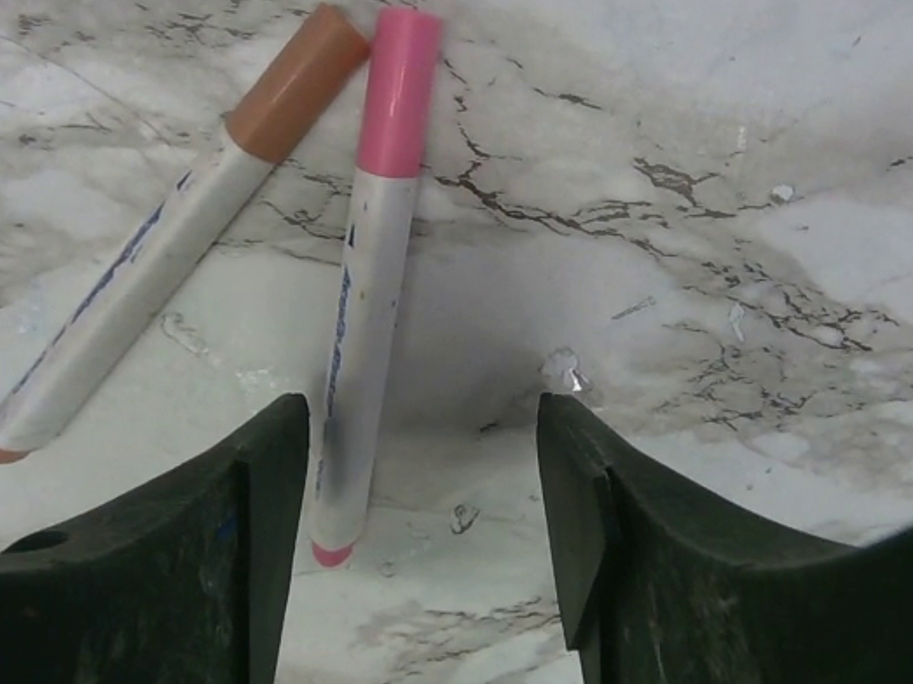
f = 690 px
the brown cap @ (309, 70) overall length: 0.03 m
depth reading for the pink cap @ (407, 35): 0.12 m
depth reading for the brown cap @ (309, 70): 0.13 m
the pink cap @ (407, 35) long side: 0.03 m
